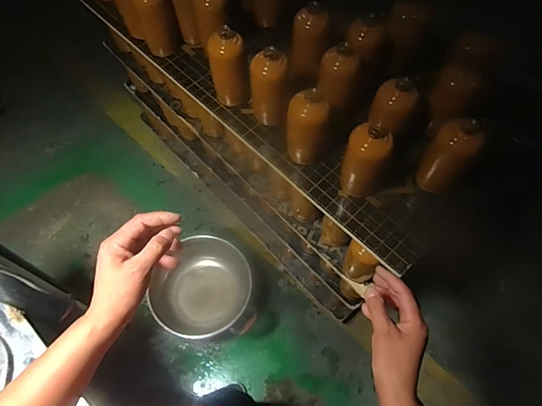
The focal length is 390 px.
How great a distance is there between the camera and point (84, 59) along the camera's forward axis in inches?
75.40

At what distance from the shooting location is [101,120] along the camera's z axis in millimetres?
1828

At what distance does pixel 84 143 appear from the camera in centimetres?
177.1

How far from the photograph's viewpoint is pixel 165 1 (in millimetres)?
945

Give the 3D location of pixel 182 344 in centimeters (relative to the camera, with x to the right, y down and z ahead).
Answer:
(-30.0, 48.2, 133.0)

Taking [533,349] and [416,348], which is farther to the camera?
[533,349]

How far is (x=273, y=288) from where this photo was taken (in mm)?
1415

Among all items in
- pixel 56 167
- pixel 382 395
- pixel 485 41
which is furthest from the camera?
pixel 56 167

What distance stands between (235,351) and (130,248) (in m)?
1.01

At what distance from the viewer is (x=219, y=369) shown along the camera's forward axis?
130.2 centimetres

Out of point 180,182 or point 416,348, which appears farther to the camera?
point 180,182

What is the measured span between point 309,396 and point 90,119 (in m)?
1.52

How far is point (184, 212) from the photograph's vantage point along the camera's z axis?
156.2 centimetres

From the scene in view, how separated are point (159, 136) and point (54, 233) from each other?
1.860 ft

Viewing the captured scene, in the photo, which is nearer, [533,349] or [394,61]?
[394,61]

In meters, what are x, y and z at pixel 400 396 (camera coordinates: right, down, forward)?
(0.137, 0.205, 0.412)

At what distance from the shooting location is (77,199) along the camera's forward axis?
63.75 inches

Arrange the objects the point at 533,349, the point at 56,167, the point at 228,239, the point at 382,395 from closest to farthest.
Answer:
the point at 382,395, the point at 533,349, the point at 228,239, the point at 56,167

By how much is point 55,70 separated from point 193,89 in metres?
1.30

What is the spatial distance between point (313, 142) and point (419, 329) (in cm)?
50.5

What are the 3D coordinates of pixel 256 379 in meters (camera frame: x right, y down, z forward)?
(-0.048, 0.589, 1.300)

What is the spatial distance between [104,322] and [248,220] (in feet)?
3.48

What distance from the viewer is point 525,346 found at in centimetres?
113.3
